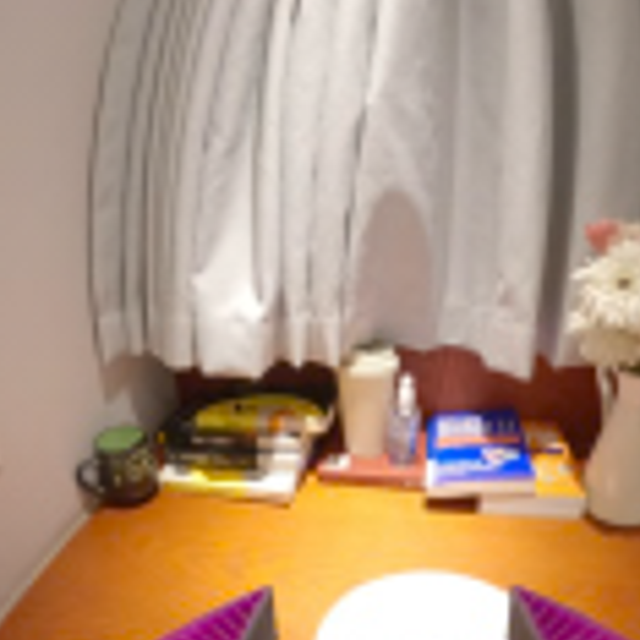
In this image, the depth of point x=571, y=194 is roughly 22.7in.
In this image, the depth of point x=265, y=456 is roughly 26.4in.
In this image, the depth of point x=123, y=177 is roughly 25.9in.
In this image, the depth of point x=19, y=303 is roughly 20.3in.
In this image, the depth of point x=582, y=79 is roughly 20.7in.
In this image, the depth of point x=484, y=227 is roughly 26.3in.
